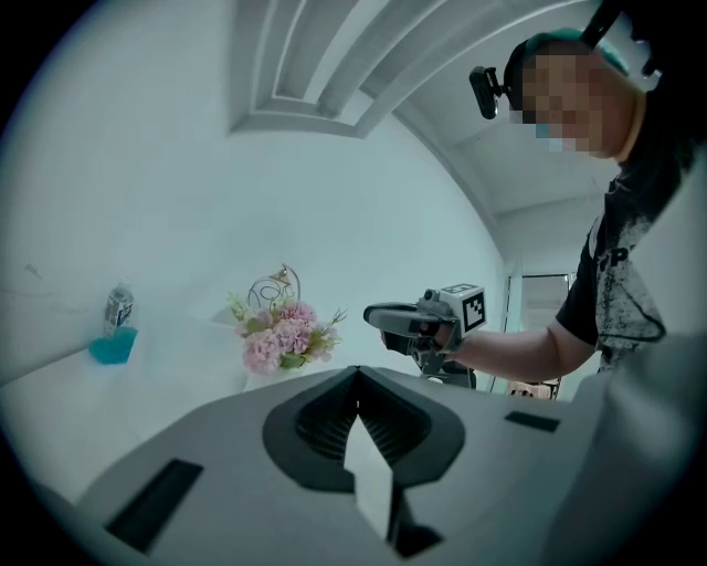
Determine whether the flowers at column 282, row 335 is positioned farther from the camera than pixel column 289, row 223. No
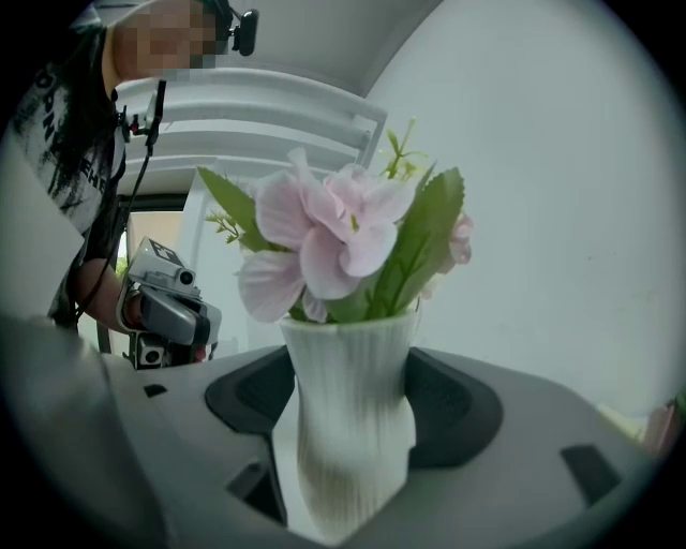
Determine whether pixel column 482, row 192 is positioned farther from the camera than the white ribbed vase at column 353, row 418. Yes
